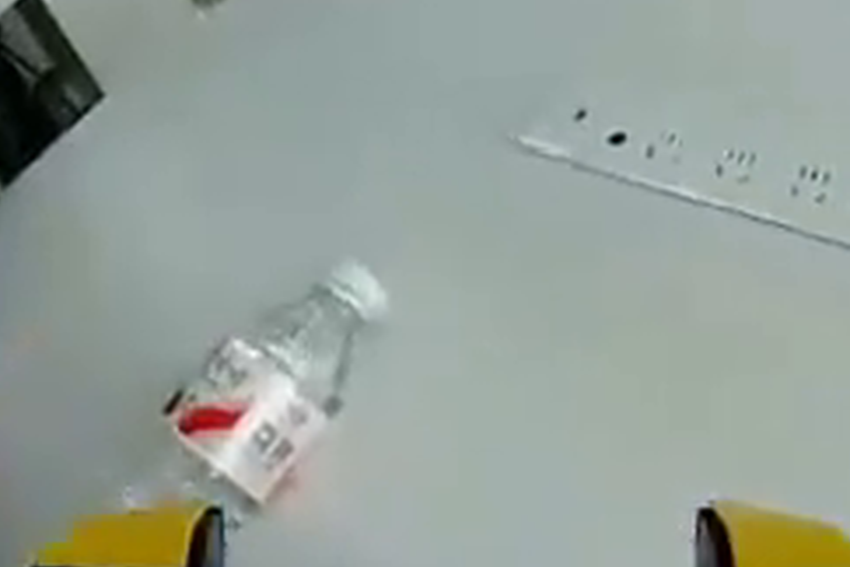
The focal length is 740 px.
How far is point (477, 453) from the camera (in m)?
0.297
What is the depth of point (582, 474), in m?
0.275
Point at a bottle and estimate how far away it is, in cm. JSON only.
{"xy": [257, 407], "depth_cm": 28.9}
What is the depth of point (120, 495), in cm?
33.3
